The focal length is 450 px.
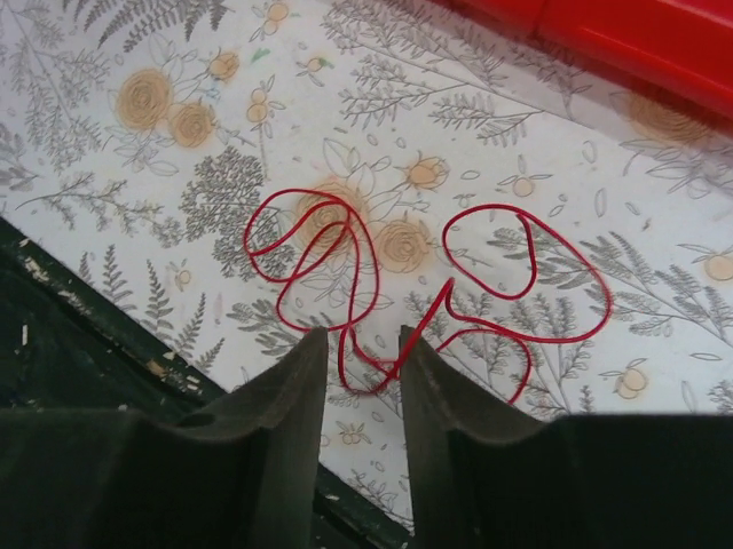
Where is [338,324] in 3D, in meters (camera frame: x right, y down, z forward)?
(-0.014, 0.023, 0.229)

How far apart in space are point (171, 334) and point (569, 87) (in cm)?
24.4

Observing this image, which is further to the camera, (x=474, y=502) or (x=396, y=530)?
(x=396, y=530)

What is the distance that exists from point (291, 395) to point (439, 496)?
0.04 m

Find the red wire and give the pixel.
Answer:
(432,311)

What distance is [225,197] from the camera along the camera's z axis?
25.3cm

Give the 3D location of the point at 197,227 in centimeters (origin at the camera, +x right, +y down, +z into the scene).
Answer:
(-9.7, -3.0, 25.6)

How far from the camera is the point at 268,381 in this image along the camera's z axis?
95 millimetres

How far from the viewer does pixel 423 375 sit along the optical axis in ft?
0.32

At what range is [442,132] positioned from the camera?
0.741ft

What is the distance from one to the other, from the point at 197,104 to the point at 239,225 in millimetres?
81

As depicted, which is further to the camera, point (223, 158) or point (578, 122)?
point (223, 158)

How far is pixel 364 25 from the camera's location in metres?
0.24

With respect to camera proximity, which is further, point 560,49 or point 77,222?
point 77,222

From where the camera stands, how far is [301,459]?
0.284 feet

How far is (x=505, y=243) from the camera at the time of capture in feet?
0.70

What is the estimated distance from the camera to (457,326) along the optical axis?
21.5cm

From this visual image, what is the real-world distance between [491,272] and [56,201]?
271 millimetres
